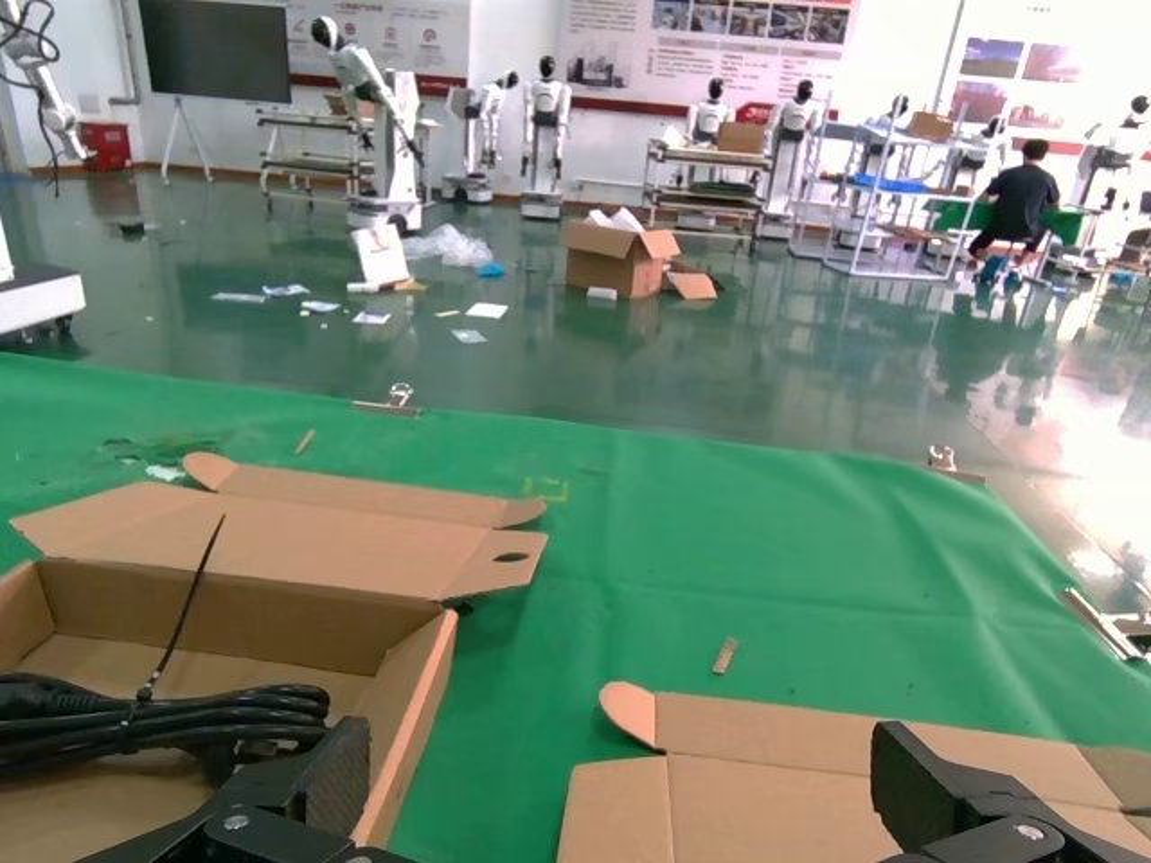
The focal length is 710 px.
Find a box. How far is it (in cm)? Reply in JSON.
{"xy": [617, 259], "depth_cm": 395.1}
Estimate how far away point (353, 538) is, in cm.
49.6
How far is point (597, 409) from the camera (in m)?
2.82
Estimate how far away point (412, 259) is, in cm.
444.7
